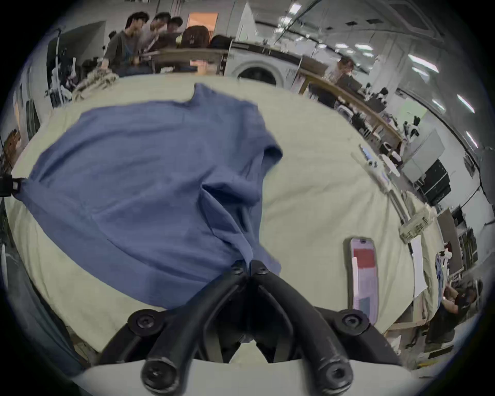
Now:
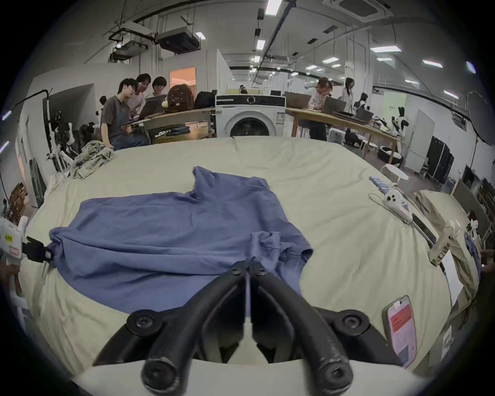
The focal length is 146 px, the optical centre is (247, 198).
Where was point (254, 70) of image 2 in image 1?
[281, 30]
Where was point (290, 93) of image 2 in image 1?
[309, 57]
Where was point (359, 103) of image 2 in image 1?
[377, 95]
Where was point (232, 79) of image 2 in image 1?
[255, 32]
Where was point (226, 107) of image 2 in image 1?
[240, 53]
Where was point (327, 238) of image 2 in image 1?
[298, 157]
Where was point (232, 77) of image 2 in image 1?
[255, 31]
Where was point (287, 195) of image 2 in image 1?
[272, 121]
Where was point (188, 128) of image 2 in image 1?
[196, 67]
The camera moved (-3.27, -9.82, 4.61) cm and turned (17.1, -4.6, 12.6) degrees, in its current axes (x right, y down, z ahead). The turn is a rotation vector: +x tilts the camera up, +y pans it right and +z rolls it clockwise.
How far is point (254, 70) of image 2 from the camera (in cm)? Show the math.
Same point in image 1: (281, 30)
Lens distortion: too large to triangulate
Depth ~ 543.5 cm
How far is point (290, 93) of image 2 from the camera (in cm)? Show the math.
Same point in image 1: (309, 57)
Lens distortion: too large to triangulate
Depth ~ 118.9 cm
